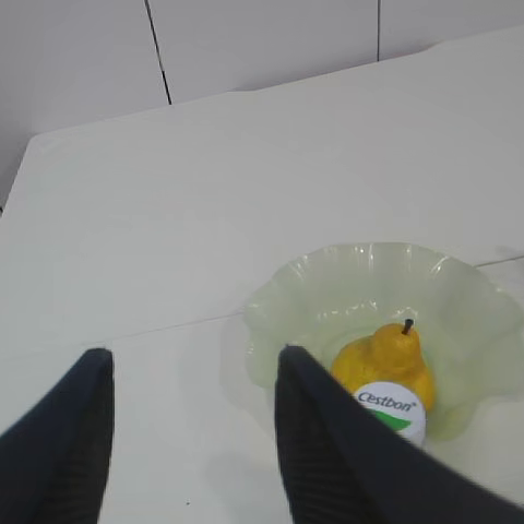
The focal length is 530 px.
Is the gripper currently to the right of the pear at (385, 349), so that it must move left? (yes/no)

No

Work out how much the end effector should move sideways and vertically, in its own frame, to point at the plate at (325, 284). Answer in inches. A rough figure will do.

Right: 5 in, down: 6 in

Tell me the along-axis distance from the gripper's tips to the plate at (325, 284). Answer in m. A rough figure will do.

0.37 m

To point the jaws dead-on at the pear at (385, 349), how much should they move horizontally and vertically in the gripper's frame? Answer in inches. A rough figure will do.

Right: 6 in, down: 5 in

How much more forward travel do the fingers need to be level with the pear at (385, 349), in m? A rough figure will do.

0.23 m

